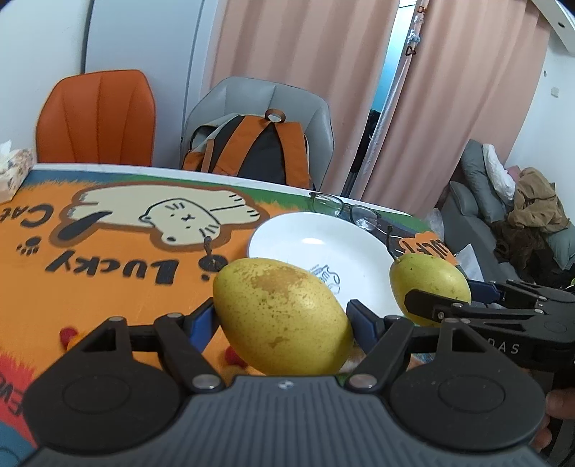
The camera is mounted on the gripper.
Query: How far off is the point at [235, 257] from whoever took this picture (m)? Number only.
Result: 0.338
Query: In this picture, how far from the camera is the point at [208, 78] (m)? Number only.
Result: 1.022
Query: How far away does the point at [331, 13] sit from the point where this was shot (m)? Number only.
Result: 1.040
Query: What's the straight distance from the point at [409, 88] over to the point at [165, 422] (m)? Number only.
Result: 1.766
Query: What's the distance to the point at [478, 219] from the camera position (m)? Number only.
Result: 1.626
